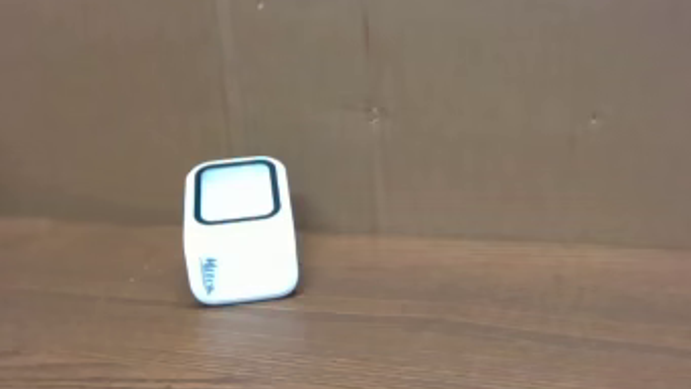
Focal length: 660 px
Where along the depth axis is the surface at <396, 84>, counting from the camera? -> ~60.7 centimetres
What's the depth to the surface at <410, 375>? -> ~43.0 centimetres
Depth-wise, the surface at <177, 236> or the surface at <5, 288>: which comes first? -> the surface at <5, 288>
What's the depth to the surface at <448, 260>? -> ~59.3 centimetres
